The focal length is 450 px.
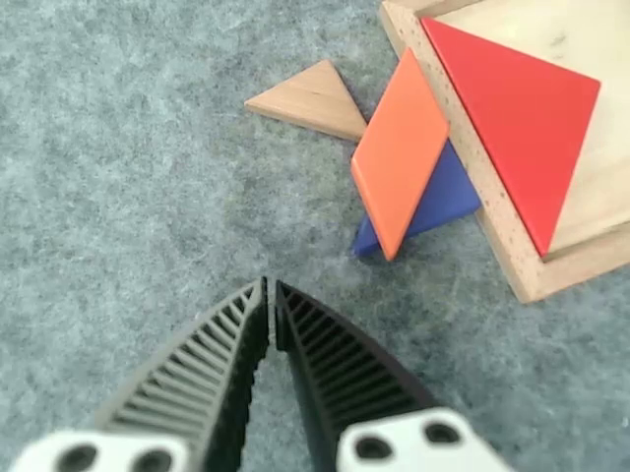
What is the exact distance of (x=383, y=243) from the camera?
4.79 inches

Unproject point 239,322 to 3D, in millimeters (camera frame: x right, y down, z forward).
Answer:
(-15, 22, 106)

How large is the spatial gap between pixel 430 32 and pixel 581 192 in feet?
0.232

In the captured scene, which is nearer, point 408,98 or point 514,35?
point 408,98

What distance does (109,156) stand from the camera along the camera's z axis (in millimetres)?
144

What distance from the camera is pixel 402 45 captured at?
0.150m

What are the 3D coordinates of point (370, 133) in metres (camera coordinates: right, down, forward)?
(0.019, -0.027, 0.126)

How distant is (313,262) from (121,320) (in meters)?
0.060

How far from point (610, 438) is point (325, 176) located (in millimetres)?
118

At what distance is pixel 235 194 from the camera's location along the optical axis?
0.143 metres

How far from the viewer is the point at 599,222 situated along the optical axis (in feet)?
0.466

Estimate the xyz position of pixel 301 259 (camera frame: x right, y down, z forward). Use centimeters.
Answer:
(-0.1, 0.9, 14.0)

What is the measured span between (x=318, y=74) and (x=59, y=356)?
117 millimetres

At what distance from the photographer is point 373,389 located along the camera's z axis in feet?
0.281

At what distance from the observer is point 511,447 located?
134 millimetres

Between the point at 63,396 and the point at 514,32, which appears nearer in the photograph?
the point at 63,396

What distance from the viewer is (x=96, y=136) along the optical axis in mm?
145

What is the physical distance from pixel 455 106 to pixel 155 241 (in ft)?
0.341

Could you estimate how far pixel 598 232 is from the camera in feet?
0.464

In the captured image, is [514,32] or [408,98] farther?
[514,32]

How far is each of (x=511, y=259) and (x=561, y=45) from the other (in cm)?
7.8
